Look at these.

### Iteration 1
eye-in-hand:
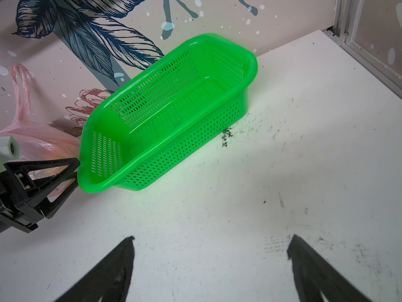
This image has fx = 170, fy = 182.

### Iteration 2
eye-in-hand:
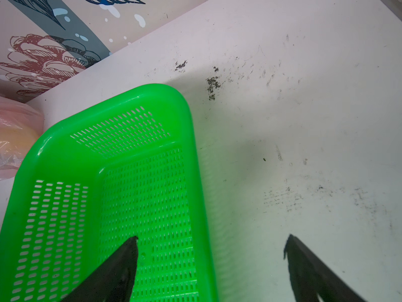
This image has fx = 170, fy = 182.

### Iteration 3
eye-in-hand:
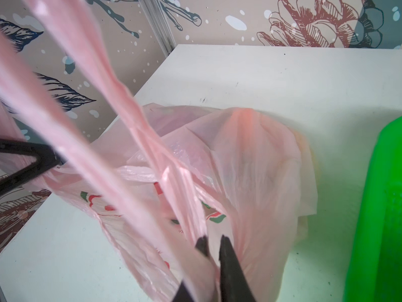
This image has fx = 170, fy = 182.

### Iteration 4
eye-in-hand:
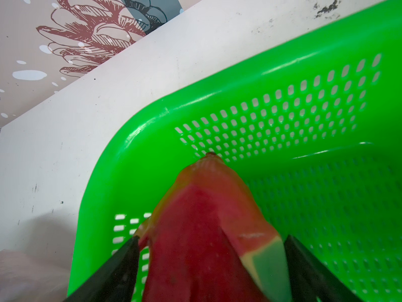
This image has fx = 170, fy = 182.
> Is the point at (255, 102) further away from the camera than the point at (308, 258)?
Yes.
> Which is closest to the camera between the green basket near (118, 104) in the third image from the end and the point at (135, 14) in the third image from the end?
I'd say the green basket near (118, 104) in the third image from the end.
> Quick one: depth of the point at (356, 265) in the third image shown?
0.121 meters from the camera.
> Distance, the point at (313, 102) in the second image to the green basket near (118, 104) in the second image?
~0.269 meters
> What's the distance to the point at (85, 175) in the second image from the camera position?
Around 0.313 meters.
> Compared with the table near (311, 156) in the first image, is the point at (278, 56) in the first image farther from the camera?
Yes.
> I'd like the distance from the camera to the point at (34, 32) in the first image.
It's 0.424 meters away.
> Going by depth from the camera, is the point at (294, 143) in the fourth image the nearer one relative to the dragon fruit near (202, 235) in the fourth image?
No.
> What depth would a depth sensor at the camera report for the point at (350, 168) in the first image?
I'd estimate 0.226 meters.
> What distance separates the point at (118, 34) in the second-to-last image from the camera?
Estimated at 0.511 meters.
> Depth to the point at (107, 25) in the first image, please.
Roughly 0.415 meters.
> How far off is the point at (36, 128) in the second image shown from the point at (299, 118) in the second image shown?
Around 0.571 meters, point to point.
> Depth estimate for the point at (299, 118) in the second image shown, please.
Close to 0.231 meters.
